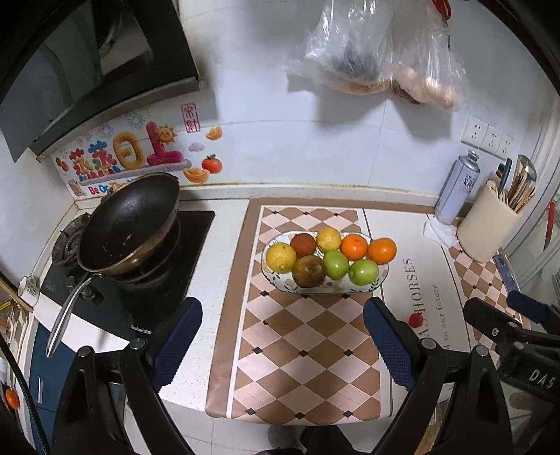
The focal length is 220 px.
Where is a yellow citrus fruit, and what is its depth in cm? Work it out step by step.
Pixel: (280, 254)
Opposite edges: (267, 251), (293, 264)
Size in the image = sqrt((293 - 267)^2 + (264 - 251)^2) = 29 px
Actual size: about 5.8 cm
Distance = focal length * actual size / size in the image = 220 * 5.8 / 29 = 44.0 cm
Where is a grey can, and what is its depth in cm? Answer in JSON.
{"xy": [455, 196], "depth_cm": 46.3}
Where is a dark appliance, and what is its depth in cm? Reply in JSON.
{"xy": [129, 308], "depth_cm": 39.7}
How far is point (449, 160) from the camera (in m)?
0.464
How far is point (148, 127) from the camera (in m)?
0.459
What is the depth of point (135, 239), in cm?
46.9
